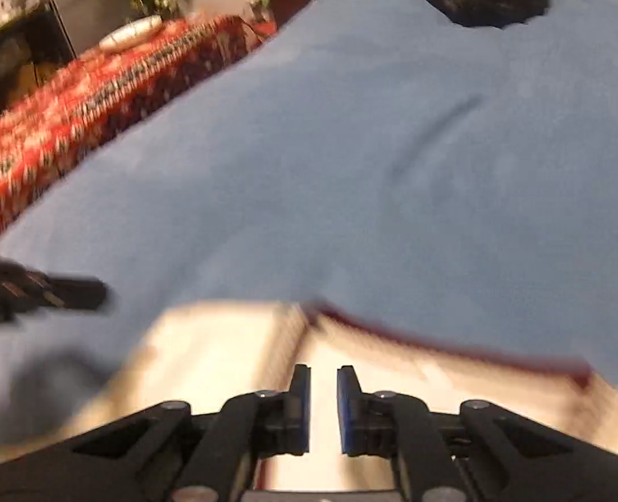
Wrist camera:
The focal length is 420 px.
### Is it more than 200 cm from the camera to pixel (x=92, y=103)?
No.

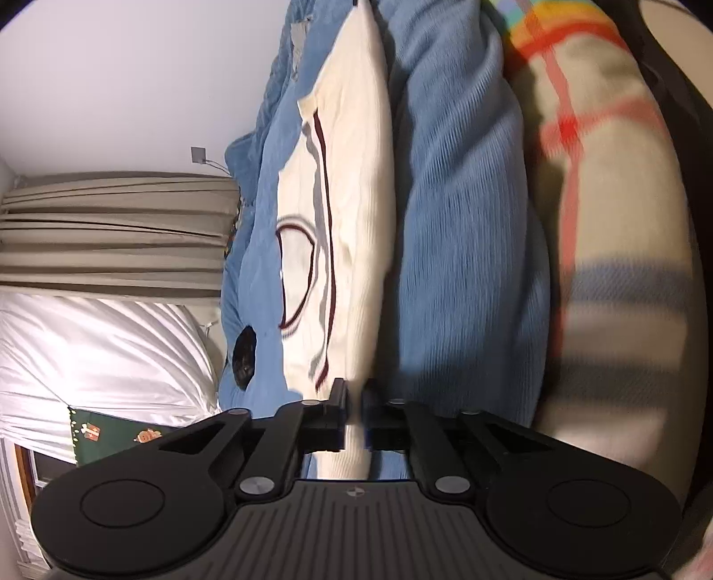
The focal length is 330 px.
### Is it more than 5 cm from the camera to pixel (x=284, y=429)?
Yes.

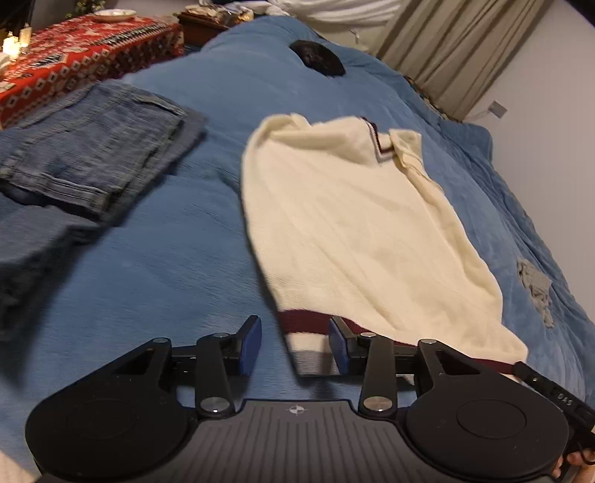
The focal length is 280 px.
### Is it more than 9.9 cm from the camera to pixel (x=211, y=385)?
No.

